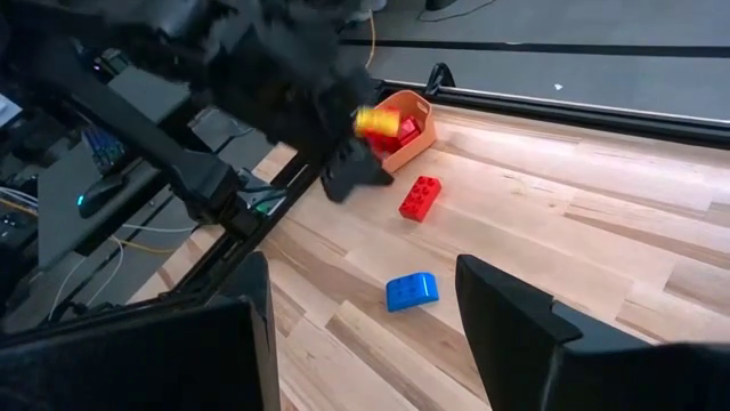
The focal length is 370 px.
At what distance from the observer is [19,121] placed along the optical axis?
2.558 m

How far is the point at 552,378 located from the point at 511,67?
2.244m

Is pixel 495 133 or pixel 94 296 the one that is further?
pixel 94 296

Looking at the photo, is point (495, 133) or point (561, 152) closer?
point (561, 152)

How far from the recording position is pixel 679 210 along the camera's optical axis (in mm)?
379

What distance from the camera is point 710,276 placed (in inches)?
13.19

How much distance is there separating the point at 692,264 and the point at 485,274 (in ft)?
1.244

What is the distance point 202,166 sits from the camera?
0.524 metres

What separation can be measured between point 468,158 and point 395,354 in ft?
0.973

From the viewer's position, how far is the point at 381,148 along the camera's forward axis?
2.002 ft

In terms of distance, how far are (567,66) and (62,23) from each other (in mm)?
2060

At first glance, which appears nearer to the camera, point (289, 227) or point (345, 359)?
point (345, 359)

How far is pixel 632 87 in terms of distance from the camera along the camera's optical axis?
1605 mm

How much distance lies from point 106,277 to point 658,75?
324.3 centimetres

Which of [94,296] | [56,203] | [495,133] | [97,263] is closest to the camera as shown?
[495,133]

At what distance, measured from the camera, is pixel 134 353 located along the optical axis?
0.148ft

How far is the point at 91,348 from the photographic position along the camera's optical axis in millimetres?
43

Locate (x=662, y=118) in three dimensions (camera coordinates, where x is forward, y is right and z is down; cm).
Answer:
(43.7, 34.7, -10.5)

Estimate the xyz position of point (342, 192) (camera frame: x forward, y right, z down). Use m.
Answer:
(0.337, -0.026, -0.013)

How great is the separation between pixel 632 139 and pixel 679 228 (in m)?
0.133

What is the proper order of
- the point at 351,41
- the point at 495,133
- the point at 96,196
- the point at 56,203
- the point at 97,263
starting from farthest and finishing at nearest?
1. the point at 351,41
2. the point at 97,263
3. the point at 56,203
4. the point at 96,196
5. the point at 495,133

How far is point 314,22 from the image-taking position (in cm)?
28.6

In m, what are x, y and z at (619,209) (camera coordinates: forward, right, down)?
(0.406, 0.275, 0.003)
